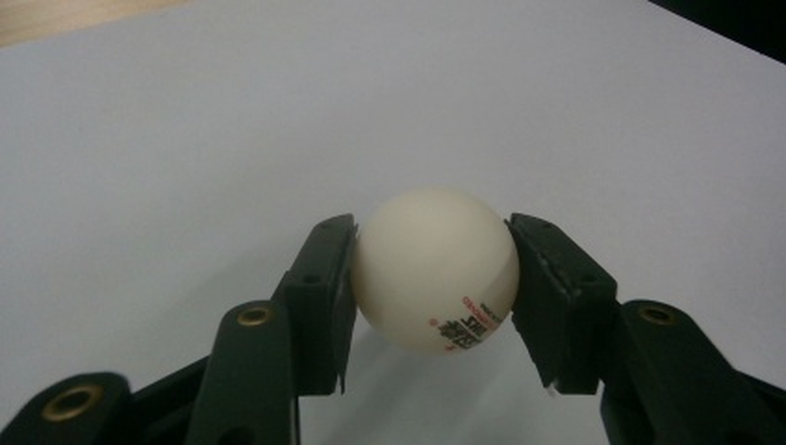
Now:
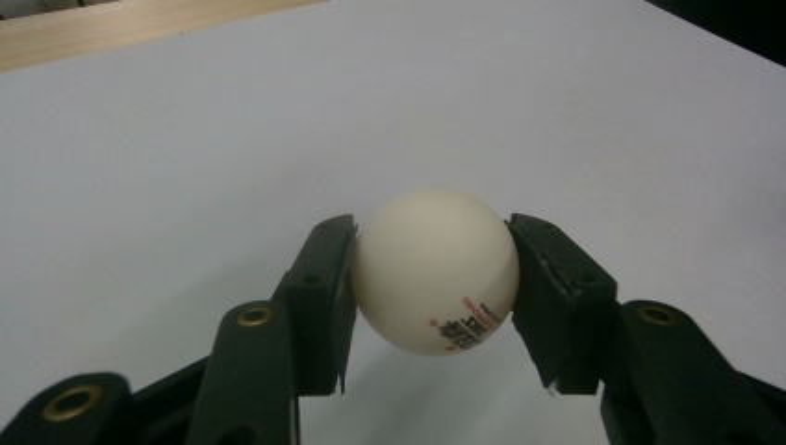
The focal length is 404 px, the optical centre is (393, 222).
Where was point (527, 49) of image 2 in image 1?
[449, 55]
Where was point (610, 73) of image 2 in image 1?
[557, 83]
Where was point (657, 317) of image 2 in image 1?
on the gripper
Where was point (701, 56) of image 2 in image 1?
[673, 51]
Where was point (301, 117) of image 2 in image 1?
[96, 190]
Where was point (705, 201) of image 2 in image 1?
[677, 274]
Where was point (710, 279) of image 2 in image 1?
hidden
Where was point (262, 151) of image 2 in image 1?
[13, 256]
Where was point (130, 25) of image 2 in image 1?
out of view
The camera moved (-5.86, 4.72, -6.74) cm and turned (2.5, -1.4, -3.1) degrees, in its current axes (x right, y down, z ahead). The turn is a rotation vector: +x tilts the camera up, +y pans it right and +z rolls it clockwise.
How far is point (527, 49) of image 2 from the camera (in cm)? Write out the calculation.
In image 1: (449, 55)
Lens distortion: small
Without the rotation = (449, 55) rotated by (-2.5, 1.4, 3.1) degrees = (466, 78)
Disparity in x = 466 − 527 = -61 px
Pixels from centre = 466 − 393 = 73 px
Depth = (focal length × move right − pixels from centre × move ahead) / disparity = (404 × (-5.86) − 73 × (-6.74)) / (-61) = (-2367.44 − (-492.02)) / (-61) = -1875.42 / (-61) = 30.7 cm
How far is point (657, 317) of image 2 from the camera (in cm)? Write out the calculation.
In image 1: it moves with the camera, so can't triangulate
Depth by eye ≈ 6.5 cm
